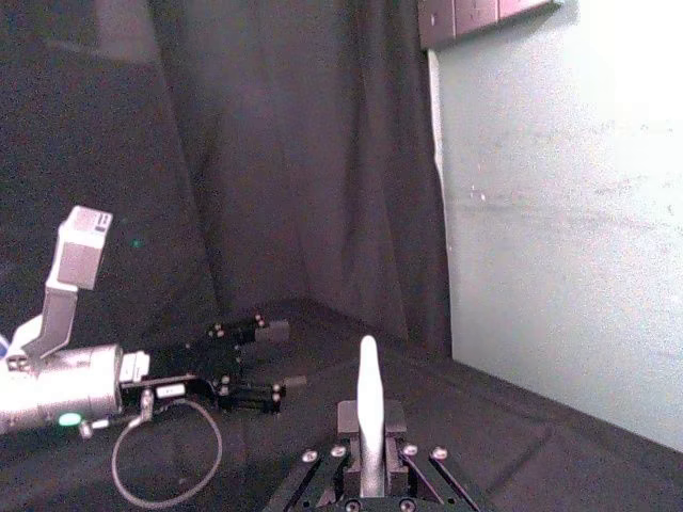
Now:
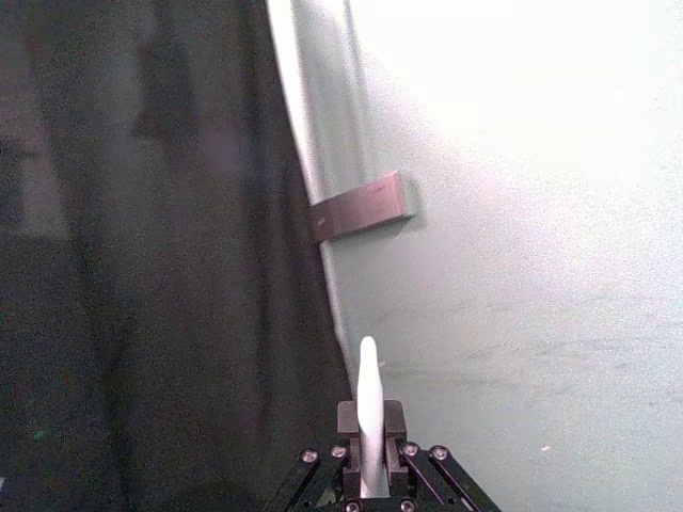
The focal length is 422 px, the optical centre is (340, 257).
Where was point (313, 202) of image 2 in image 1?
out of view
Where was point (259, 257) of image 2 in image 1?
[355, 64]
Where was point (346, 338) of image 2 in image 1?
[444, 167]
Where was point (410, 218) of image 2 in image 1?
[555, 9]
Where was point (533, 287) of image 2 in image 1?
out of view
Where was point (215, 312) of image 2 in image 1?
[304, 123]
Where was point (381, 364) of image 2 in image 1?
[481, 196]
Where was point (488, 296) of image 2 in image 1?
[644, 113]
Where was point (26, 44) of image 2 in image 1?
out of view
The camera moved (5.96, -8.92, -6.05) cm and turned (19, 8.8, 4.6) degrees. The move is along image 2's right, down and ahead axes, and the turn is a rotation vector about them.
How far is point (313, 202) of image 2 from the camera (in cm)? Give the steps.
Same point in image 1: out of view, so can't triangulate
Estimated depth ≈ 100.5 cm
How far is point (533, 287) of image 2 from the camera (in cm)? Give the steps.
Same point in image 1: out of view, so can't triangulate
Estimated depth ≈ 69.3 cm
